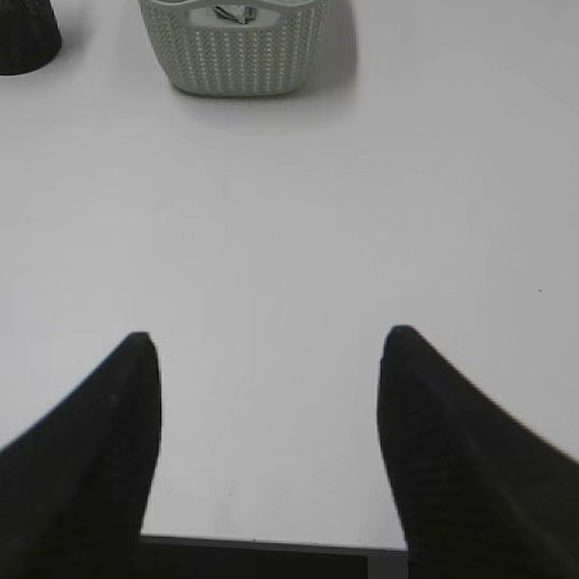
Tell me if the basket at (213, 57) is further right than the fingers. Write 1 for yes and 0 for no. 0
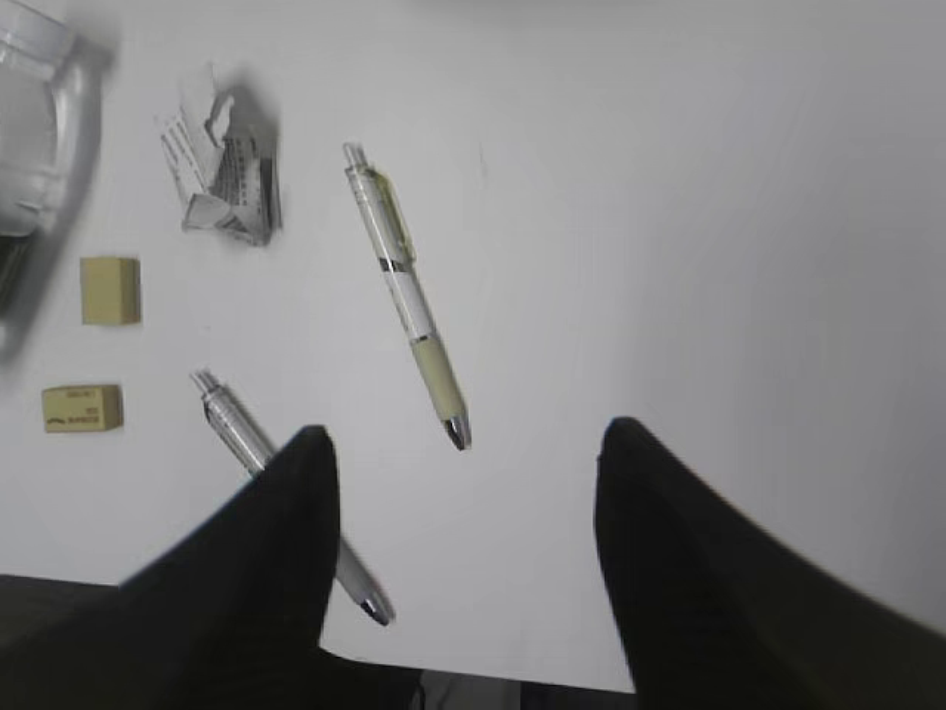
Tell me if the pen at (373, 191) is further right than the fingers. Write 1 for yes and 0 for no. 0
